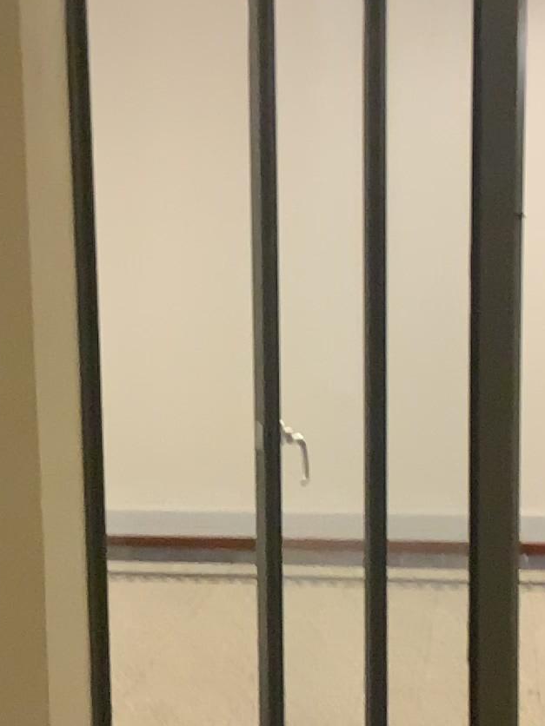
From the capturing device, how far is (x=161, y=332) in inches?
115

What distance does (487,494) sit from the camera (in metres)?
2.76

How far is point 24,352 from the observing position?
8.51ft

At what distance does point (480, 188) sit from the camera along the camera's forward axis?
2.65 metres

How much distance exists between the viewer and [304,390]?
349cm

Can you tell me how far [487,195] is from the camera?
265cm

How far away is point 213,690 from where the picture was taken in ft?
13.8

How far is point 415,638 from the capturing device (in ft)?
13.5

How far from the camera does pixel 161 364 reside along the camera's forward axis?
2916 mm
